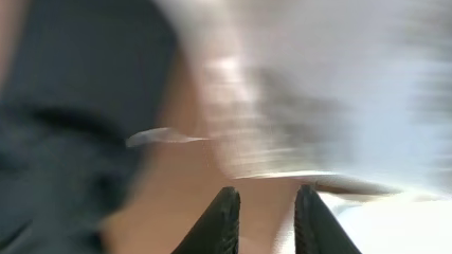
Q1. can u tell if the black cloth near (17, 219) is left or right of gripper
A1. Left.

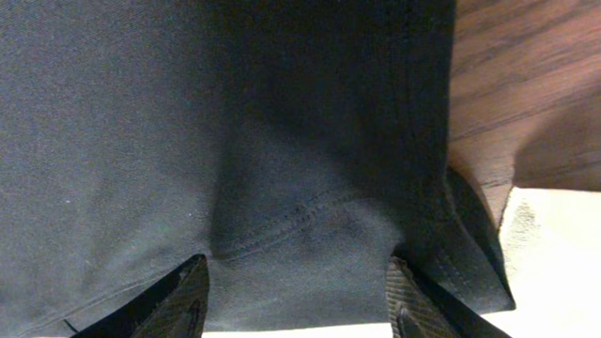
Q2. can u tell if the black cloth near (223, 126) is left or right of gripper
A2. Left.

